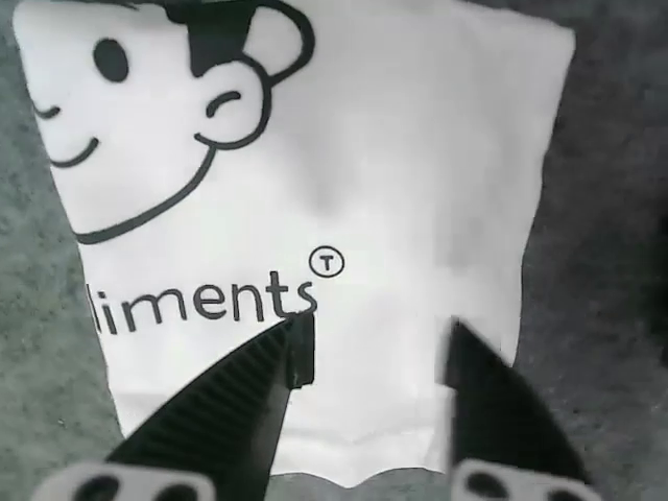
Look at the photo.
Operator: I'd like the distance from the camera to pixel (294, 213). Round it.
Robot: 15 cm
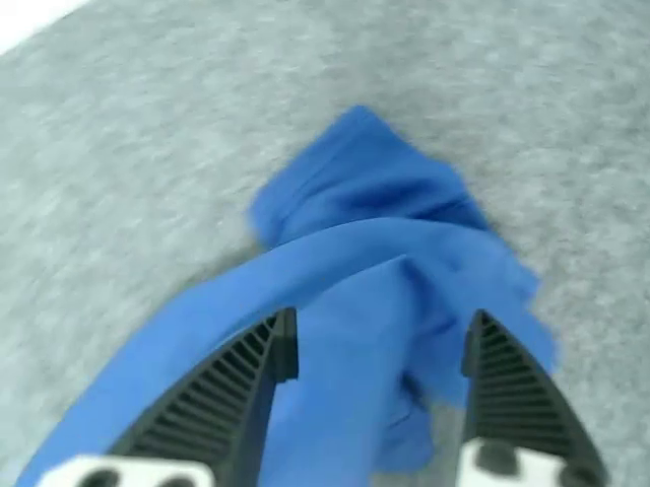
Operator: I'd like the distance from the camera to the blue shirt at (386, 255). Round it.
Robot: 26 cm
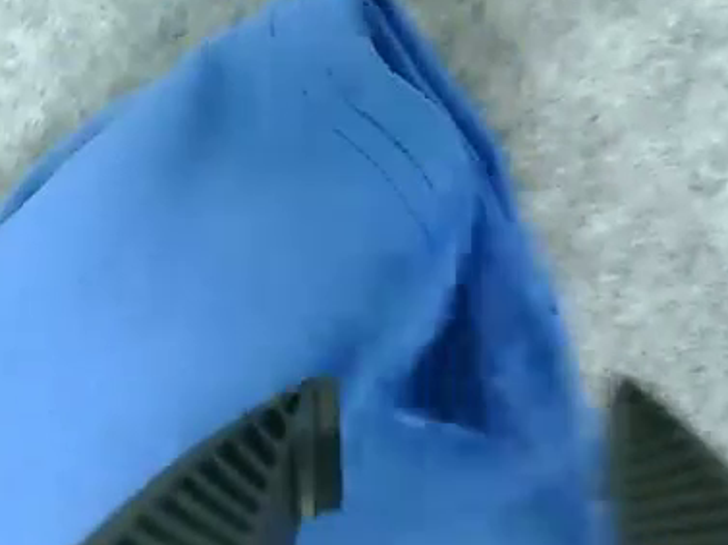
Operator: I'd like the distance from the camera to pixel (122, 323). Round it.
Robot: 18 cm
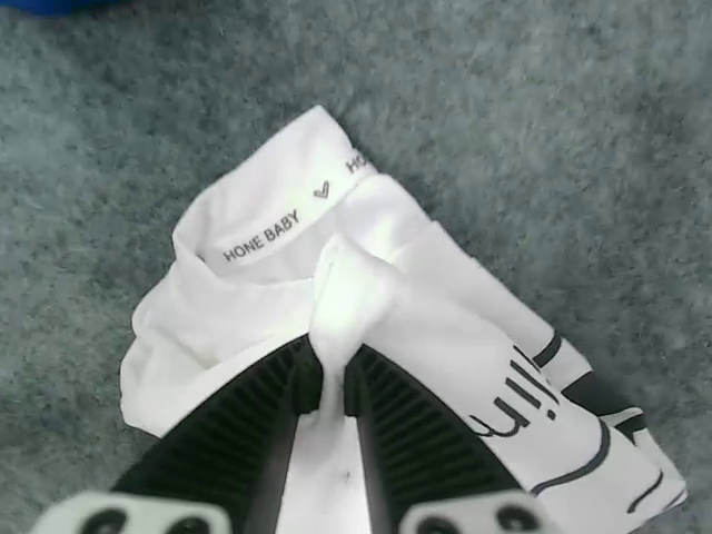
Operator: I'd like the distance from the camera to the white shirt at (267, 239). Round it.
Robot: 15 cm
